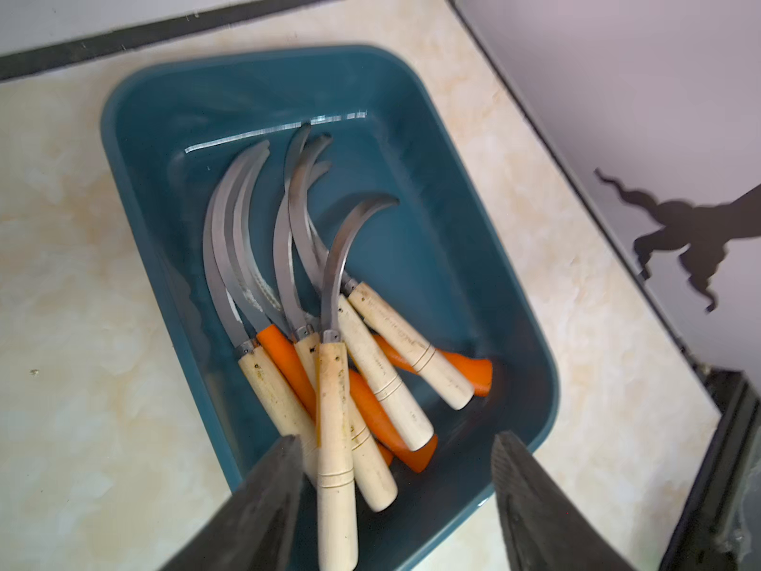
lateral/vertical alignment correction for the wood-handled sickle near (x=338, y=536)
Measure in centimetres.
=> 3.2 centimetres left / 12.0 centimetres down
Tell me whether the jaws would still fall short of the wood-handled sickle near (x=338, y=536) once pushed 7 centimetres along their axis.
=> no
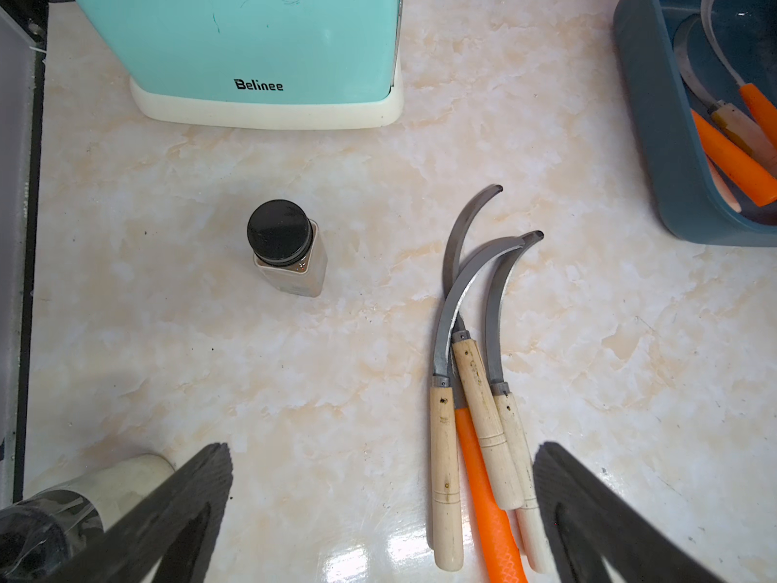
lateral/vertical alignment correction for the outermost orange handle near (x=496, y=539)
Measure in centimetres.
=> 9.3 centimetres right / 20.0 centimetres down
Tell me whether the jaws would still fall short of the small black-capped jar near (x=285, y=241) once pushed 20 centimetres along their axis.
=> no
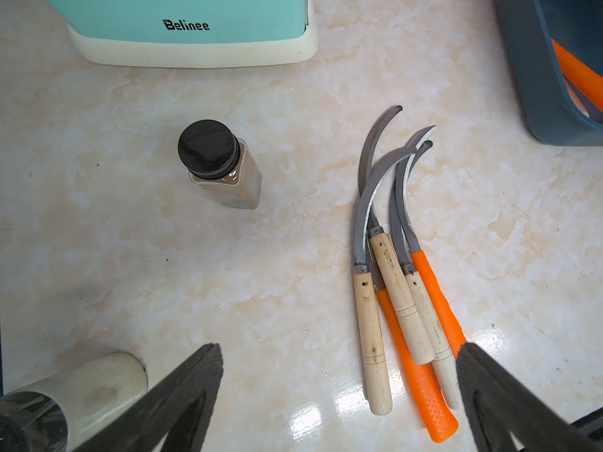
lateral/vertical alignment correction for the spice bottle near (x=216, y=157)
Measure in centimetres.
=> 9.1 centimetres left / 3.9 centimetres up
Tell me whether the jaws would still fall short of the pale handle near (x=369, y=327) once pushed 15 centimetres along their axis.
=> no
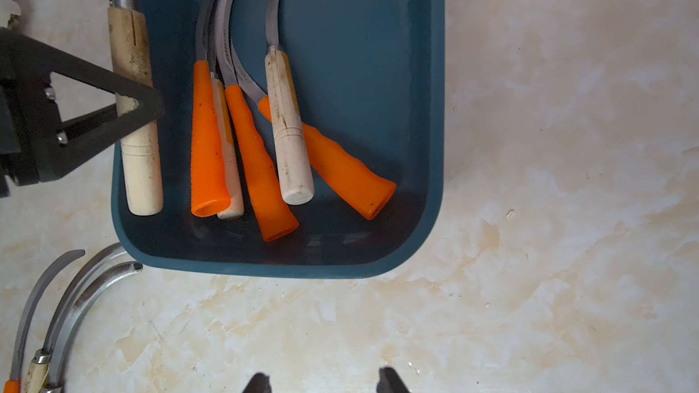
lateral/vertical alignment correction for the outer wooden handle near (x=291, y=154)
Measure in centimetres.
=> 2.7 centimetres left / 2.7 centimetres up
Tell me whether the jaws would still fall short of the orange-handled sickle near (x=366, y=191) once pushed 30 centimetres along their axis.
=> no
